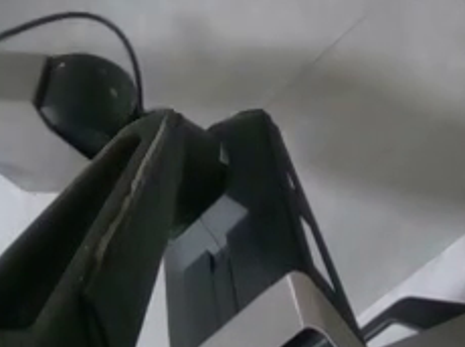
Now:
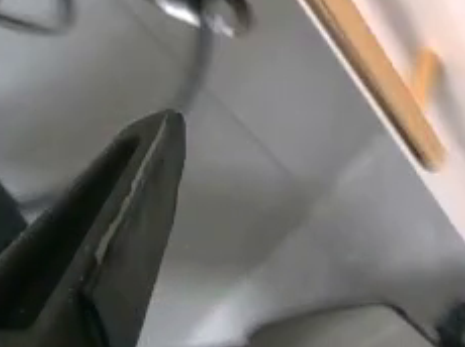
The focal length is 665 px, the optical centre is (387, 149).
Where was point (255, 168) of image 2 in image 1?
out of view
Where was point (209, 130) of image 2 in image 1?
out of view
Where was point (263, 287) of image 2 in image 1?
out of view
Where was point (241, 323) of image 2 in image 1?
out of view
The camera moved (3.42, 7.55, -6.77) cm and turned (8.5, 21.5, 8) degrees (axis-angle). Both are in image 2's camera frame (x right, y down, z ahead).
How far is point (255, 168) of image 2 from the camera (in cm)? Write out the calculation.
Same point in image 1: out of view, so can't triangulate
Depth by eye: about 91.8 cm
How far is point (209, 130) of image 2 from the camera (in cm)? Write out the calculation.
Same point in image 1: out of view, so can't triangulate
Depth by eye: about 84.3 cm
